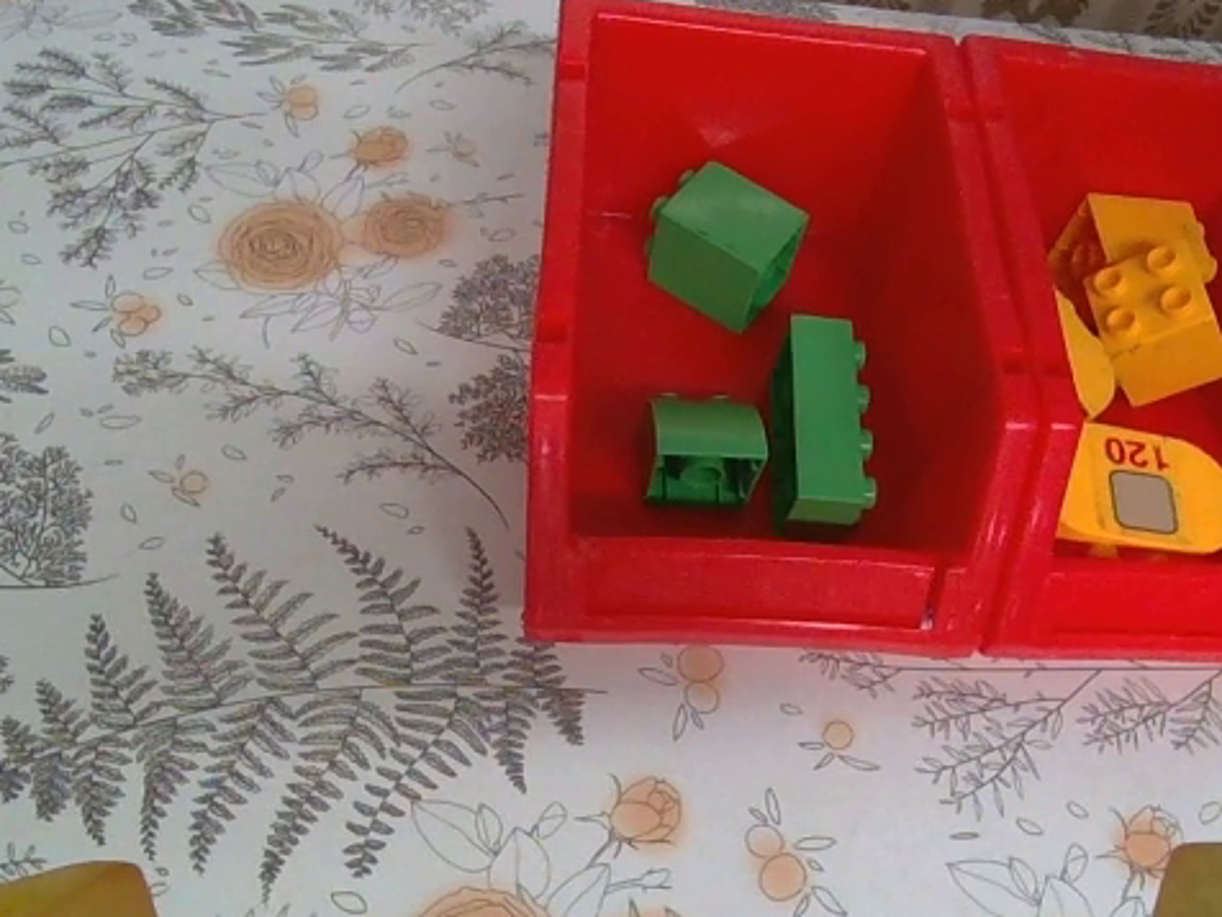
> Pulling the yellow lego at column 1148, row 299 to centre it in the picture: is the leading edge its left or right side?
left
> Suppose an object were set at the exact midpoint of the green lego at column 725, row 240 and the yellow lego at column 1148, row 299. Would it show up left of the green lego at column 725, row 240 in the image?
no
